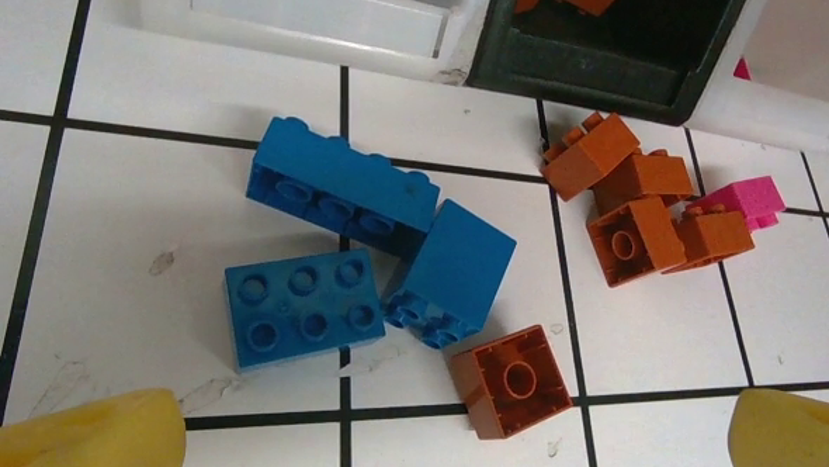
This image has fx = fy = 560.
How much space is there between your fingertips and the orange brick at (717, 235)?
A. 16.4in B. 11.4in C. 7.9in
C.
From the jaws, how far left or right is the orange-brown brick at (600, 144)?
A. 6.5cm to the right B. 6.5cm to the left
A.
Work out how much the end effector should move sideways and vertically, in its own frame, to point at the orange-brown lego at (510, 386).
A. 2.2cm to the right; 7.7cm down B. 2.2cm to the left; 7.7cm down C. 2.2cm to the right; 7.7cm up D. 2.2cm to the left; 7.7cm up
A.
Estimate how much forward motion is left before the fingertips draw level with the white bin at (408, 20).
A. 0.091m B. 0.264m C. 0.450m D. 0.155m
D.
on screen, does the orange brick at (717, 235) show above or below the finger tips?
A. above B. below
A.
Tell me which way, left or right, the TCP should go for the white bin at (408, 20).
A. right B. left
B.
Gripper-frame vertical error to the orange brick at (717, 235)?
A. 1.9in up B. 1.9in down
B.
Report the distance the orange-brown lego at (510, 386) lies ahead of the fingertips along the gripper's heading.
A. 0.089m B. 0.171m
A.
